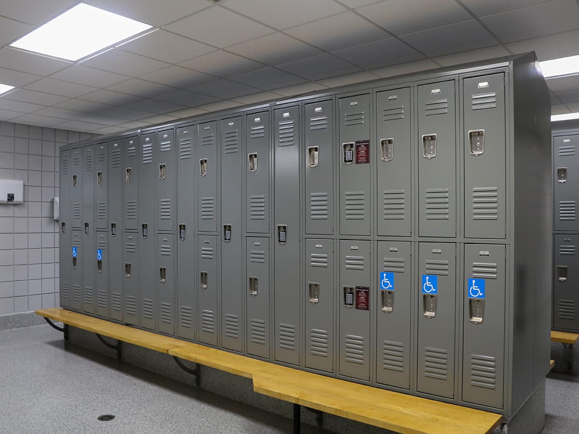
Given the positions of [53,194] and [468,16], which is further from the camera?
[53,194]

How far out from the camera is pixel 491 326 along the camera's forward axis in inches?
117

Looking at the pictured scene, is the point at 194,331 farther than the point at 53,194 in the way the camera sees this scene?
No

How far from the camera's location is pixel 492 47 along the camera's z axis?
4.00 m

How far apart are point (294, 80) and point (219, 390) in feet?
10.3

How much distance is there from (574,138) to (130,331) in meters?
5.40

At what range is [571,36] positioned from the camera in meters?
3.67

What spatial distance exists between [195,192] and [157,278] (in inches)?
43.4

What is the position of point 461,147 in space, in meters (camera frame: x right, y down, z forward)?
(1.12, -0.45, 3.09)

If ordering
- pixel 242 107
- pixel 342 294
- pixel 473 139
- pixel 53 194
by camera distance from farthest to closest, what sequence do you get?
pixel 53 194, pixel 242 107, pixel 342 294, pixel 473 139

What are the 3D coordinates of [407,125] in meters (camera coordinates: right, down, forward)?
(0.82, -0.64, 3.31)

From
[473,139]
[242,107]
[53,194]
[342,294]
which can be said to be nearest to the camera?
[473,139]

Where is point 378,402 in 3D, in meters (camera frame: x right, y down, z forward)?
(0.57, 1.20, 3.08)

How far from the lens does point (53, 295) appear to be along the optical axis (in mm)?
7535

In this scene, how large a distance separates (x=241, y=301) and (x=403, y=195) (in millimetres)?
1806

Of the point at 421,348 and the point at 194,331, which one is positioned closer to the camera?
the point at 421,348

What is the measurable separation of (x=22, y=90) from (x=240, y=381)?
3.97m

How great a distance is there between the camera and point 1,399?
169 inches

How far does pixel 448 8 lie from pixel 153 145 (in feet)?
10.7

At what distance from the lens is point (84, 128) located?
7.54 m

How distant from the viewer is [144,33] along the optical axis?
3625 millimetres

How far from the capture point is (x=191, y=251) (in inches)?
186

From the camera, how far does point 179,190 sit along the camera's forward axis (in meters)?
4.85
